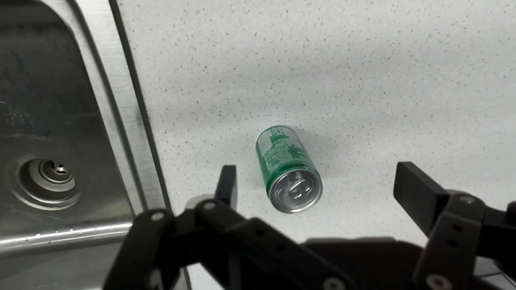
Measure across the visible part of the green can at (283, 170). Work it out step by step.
True span ≈ 5.2 cm
Edge pixels: (264, 181), (308, 156)
Apparent span = √((308 - 264)² + (181 - 156)²) = 51 px
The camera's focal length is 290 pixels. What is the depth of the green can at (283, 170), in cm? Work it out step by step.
Distance = focal length · true span / apparent span = 290 · 5.2 / 51 = 29.6 cm
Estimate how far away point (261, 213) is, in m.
0.430
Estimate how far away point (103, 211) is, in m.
0.533
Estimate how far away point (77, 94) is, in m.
0.439
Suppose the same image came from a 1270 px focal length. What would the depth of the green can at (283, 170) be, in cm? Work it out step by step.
Distance = focal length · true span / apparent span = 1270 · 5.2 / 51 = 129.5 cm
